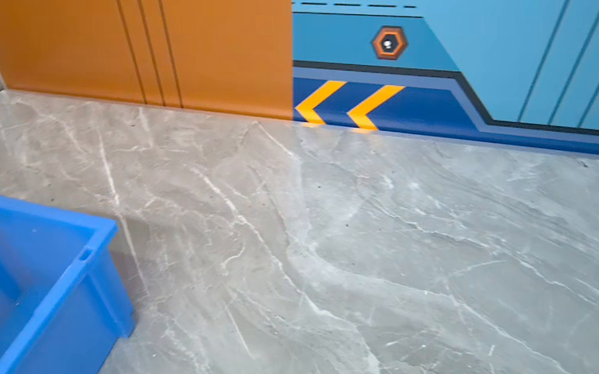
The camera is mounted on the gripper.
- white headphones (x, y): Not visible.
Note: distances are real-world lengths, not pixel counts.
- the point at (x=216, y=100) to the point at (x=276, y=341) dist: 43.2 centimeters.
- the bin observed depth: 29.6 centimeters.
